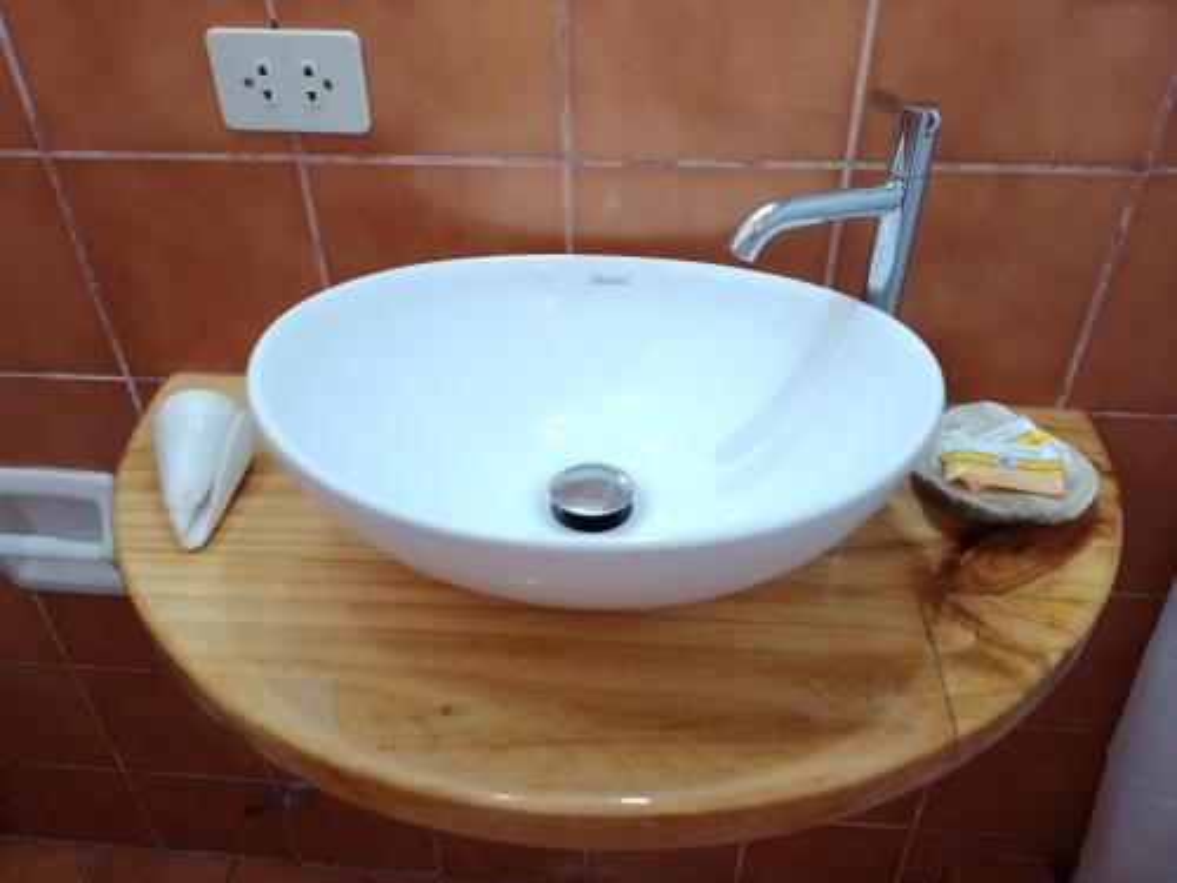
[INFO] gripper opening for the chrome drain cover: 5.7 cm
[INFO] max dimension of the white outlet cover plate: 11.6 cm
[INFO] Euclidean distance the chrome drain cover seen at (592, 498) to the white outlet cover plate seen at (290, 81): 37.8 cm
